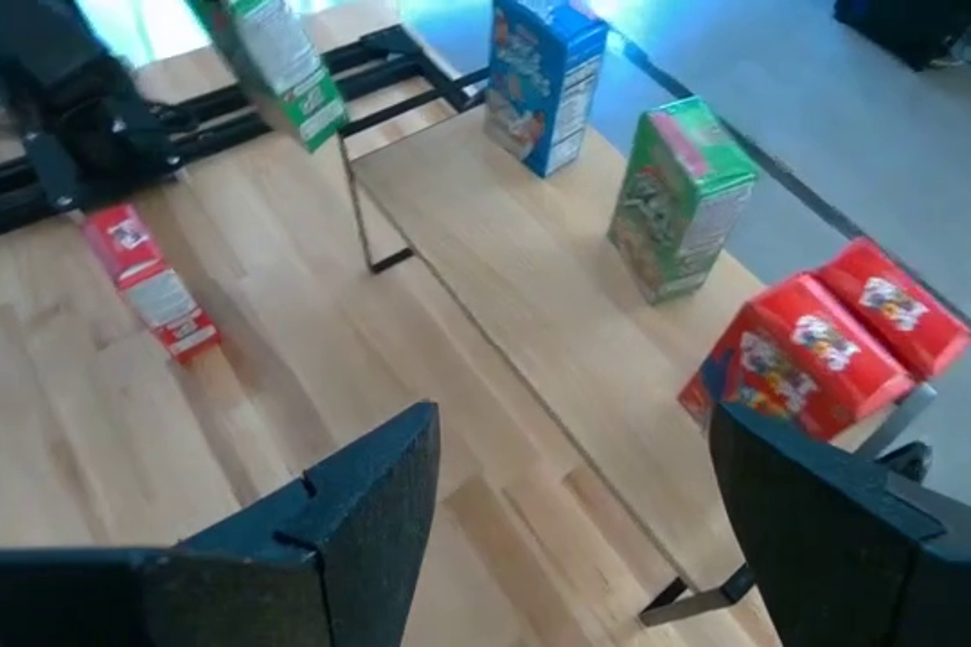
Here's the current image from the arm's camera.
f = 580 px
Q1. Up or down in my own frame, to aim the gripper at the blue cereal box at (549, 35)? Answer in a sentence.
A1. It's up in the gripper's frame.

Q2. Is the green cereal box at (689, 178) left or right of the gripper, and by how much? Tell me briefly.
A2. From here, 0.080 meters right.

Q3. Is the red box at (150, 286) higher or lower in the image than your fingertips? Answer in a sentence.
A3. The red box at (150, 286) is higher in the image.

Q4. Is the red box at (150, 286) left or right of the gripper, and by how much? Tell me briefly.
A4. From here, 0.296 meters left.

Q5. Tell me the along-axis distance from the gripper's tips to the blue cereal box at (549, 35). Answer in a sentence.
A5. That'd be 0.331 meters.

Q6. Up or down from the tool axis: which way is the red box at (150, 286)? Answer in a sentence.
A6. It's down in the gripper's frame.

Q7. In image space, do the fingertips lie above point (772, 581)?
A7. Yes.

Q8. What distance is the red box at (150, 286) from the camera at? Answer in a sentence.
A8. The depth is 0.435 meters.

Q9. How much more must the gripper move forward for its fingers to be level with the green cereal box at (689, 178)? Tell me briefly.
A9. 0.241 meters ahead.

